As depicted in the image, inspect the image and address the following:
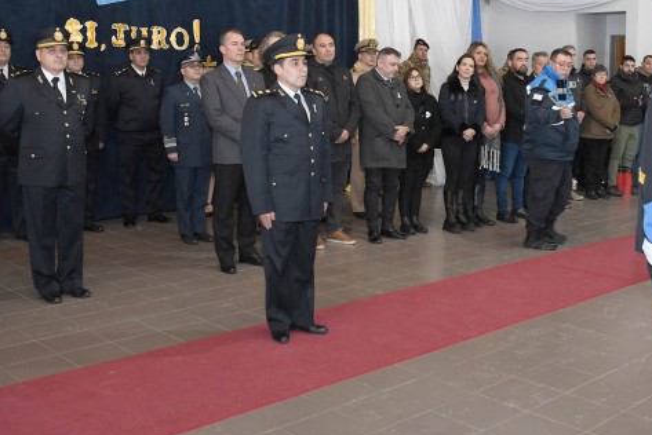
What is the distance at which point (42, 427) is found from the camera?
3.35m

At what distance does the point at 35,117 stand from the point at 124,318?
4.16 ft

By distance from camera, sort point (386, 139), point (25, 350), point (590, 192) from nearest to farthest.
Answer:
point (25, 350), point (386, 139), point (590, 192)

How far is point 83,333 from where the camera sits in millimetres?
4520

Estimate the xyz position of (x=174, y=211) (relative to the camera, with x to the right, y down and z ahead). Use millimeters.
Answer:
(-1432, -61, 8160)

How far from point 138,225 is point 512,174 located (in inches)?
135

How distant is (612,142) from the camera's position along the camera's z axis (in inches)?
359

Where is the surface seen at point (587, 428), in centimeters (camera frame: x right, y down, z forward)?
(101, 81, 325)

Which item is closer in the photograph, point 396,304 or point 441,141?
point 396,304

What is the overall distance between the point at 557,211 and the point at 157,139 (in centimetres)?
345

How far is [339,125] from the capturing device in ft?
21.5

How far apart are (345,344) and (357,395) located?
673mm

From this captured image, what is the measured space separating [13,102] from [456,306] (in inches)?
110

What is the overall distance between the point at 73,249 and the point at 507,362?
8.79ft

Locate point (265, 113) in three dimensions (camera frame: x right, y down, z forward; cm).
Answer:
(-30, -52, 424)

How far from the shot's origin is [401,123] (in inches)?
260

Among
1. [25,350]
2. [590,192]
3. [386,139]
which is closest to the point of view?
[25,350]

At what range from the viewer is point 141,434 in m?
3.27

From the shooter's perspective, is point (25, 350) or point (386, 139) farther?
point (386, 139)

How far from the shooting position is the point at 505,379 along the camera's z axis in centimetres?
379

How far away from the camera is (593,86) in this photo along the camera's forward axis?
28.4 feet

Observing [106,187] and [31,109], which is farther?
[106,187]

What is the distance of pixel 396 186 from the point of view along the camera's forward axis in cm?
681
